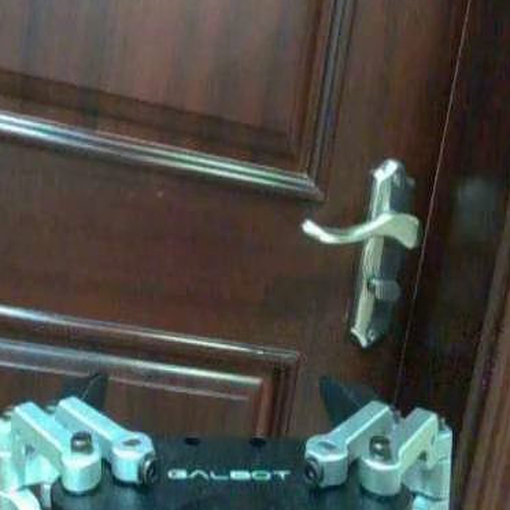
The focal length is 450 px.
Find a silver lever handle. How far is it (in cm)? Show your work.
Location: (401, 226)
Opposite edges: (302, 225), (420, 231)
Size in the image = √((420 − 302)² + (231 − 225)²) = 118 px
Physical size ≈ 11.9 cm
Depth = focal length × physical size / size in the image = 450 × 11.9 / 118 = 45.4 cm
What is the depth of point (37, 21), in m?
0.43
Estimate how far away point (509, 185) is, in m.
0.40
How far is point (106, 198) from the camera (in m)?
0.46
